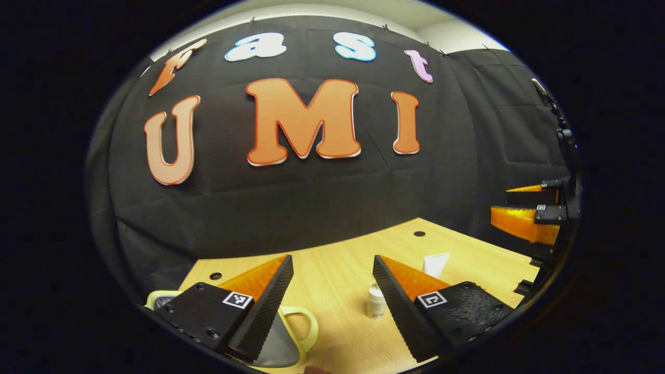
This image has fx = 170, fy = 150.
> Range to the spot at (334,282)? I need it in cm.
approx. 42.4 cm
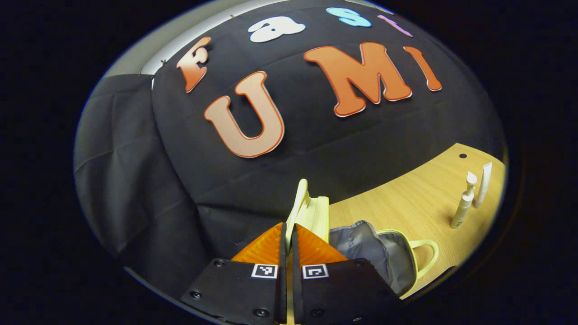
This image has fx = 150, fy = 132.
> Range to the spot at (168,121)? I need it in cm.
approx. 47.3 cm
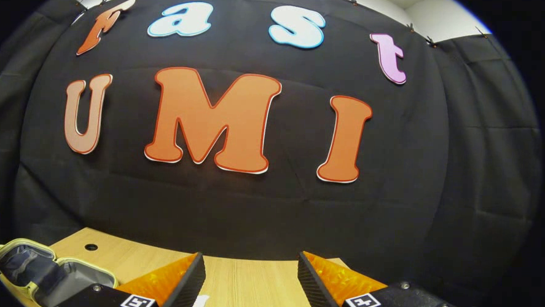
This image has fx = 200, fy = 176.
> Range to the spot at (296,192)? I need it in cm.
approx. 58.1 cm
